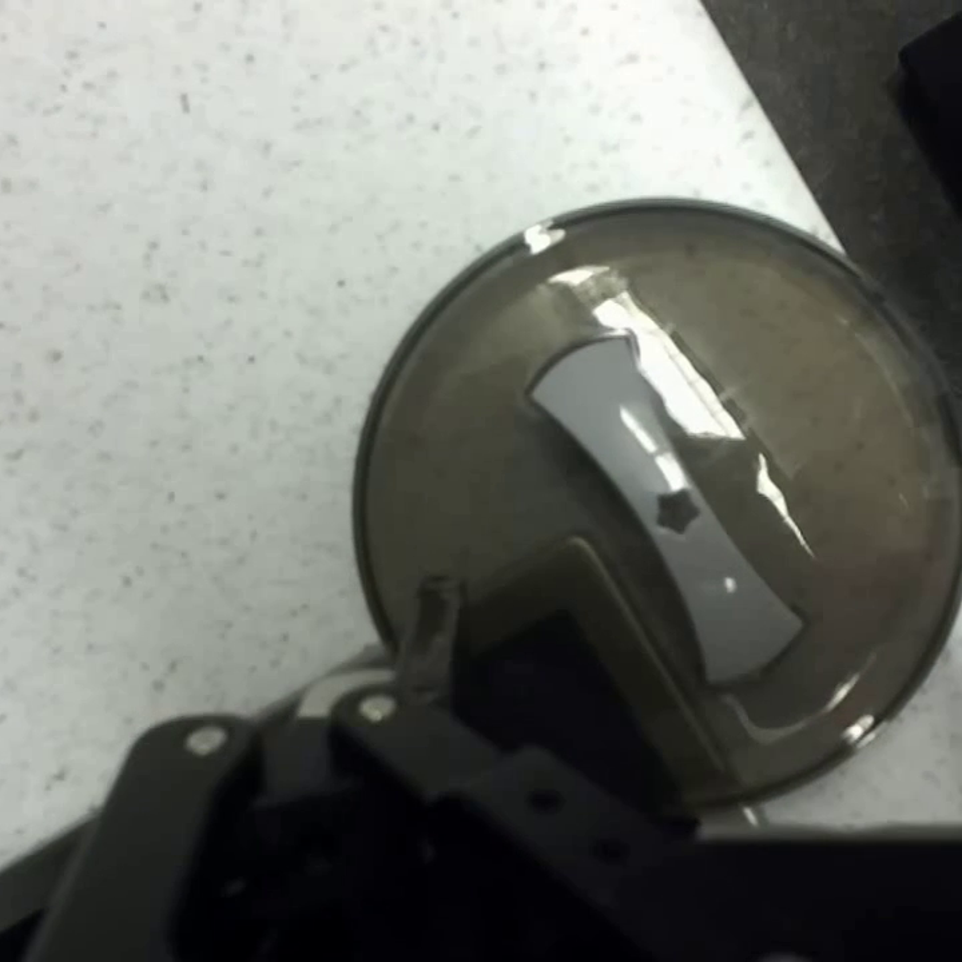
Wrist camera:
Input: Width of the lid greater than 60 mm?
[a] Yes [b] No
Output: a
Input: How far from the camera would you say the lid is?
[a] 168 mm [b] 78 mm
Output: a
